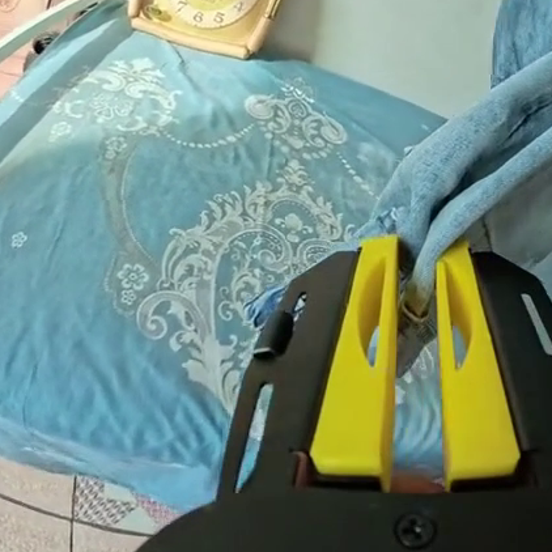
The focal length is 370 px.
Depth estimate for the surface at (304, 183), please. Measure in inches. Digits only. 30.8
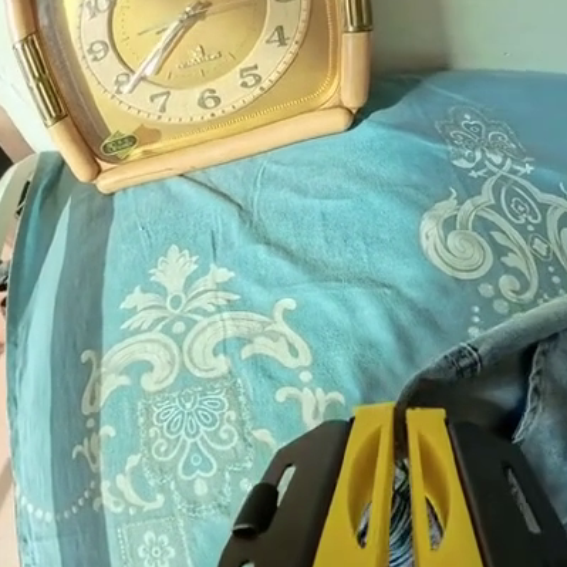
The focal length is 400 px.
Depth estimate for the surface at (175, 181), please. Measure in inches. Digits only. 24.1
